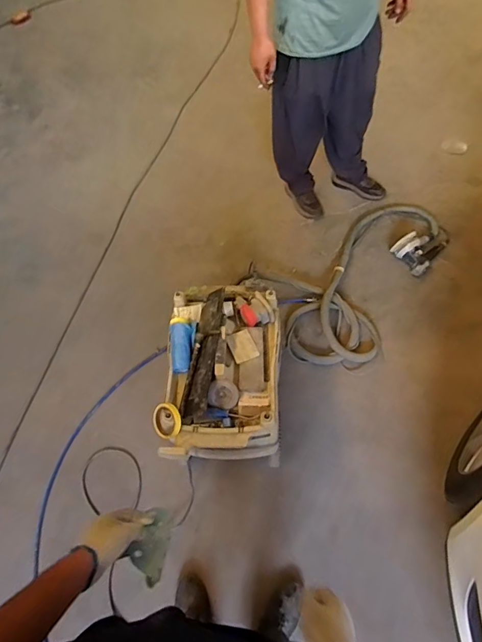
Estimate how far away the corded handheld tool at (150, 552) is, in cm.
69.2
